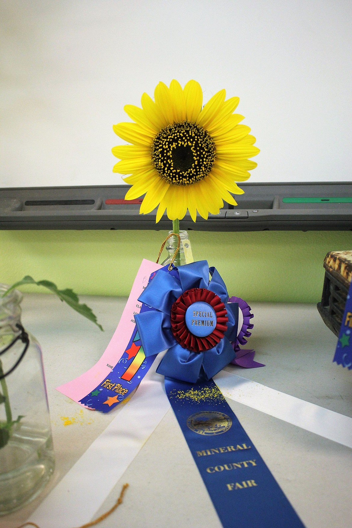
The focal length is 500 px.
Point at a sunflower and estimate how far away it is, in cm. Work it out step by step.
Pixel: (184, 151)
Endpoints: (112, 152), (258, 149)
Apparent size = √((258 − 112)² + (152 − 149)²) = 146 px
True size ≈ 12.8 cm
Distance from the camera = focal length × true size ÷ apparent size = 500 × 12.8 ÷ 146 = 43.8 cm
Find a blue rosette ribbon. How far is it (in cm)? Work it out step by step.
Pixel: (189, 321)
Endpoints: (180, 267), (196, 381)
Apparent size = √((196 − 180)² + (381 − 267)²) = 115 px
True size ≈ 10.8 cm
Distance from the camera = focal length × true size ÷ apparent size = 500 × 10.8 ÷ 115 = 47.0 cm
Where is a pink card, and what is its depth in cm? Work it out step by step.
Pixel: (115, 341)
Endpoints: (77, 402), (156, 264)
Apparent size = √((156 − 77)² + (402 − 264)²) = 159 px
True size ≈ 16.2 cm
Distance from the camera = focal length × true size ÷ apparent size = 500 × 16.2 ÷ 159 = 50.9 cm
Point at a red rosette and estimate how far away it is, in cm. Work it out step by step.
Pixel: (182, 325)
Endpoints: (197, 351), (198, 288)
Apparent size = √((198 − 197)² + (351 − 288)²) = 63 px
True size ≈ 5.9 cm
Distance from the camera = focal length × true size ÷ apparent size = 500 × 5.9 ÷ 63 = 46.8 cm
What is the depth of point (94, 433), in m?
0.403
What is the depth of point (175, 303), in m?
0.462
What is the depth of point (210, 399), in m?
0.446
